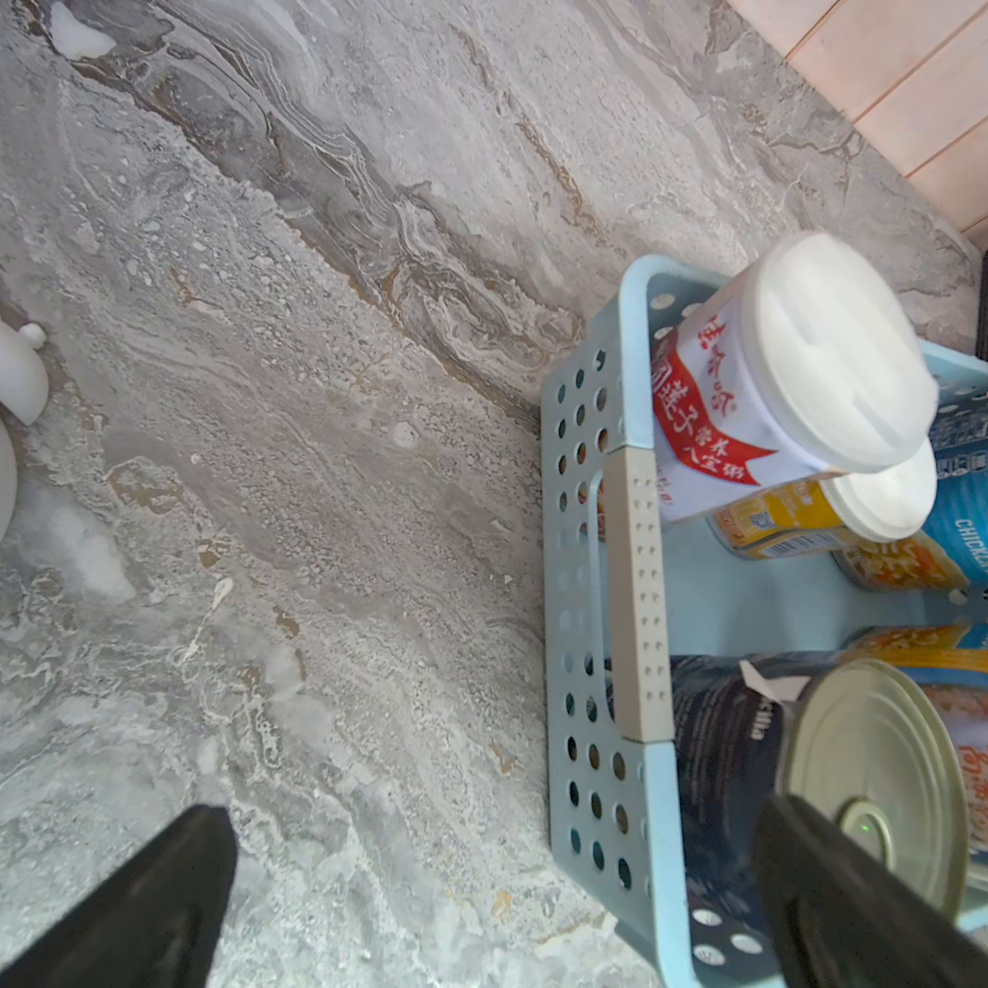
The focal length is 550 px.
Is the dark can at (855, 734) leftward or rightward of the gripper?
right
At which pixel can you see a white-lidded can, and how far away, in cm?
(822, 343), 14 cm
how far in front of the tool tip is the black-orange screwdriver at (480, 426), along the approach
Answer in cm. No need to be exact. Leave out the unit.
Not in view.
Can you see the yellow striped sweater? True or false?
False.
